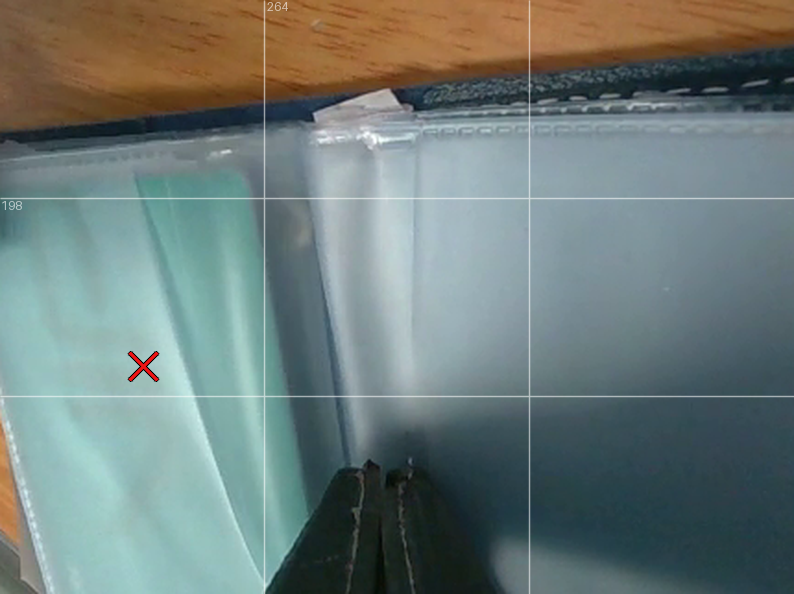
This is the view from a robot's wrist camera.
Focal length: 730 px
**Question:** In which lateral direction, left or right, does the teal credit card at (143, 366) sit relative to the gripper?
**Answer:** left

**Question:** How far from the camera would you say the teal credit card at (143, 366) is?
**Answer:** ~100 millimeters

